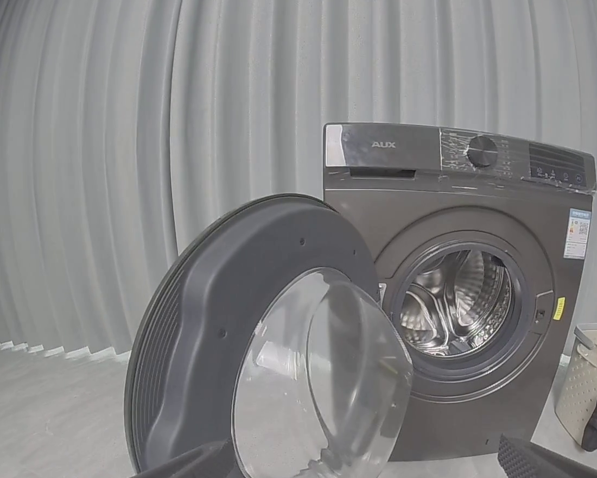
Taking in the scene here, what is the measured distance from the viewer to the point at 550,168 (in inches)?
16.98

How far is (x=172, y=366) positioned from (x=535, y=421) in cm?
88.1

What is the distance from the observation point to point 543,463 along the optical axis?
0.04 meters

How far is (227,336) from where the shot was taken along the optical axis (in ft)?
0.73

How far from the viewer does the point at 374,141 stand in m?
0.51

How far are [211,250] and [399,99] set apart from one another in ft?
3.42

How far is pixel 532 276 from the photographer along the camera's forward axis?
0.47 m

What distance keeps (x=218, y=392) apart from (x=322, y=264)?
0.18m

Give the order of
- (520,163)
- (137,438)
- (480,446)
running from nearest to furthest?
1. (137,438)
2. (520,163)
3. (480,446)

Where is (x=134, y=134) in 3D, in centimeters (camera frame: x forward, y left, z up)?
(111.9, 67.8, 44.4)

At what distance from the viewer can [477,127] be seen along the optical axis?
0.91 metres

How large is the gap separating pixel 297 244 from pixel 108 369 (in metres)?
1.49

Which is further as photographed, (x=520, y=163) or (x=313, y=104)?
(x=313, y=104)

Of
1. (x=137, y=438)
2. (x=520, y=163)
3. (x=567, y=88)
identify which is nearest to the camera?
(x=137, y=438)

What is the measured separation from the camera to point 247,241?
246mm

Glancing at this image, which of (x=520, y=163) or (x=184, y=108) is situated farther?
(x=184, y=108)

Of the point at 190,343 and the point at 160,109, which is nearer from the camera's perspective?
the point at 190,343

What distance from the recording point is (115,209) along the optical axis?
120.4 centimetres

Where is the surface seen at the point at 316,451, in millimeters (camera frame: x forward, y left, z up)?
(225, -10, -203)

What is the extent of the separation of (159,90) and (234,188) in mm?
523

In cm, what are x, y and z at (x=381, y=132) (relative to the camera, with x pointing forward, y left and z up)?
(50.5, -14.4, 20.2)

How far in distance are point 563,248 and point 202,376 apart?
0.69 meters

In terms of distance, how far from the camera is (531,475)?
0.155ft
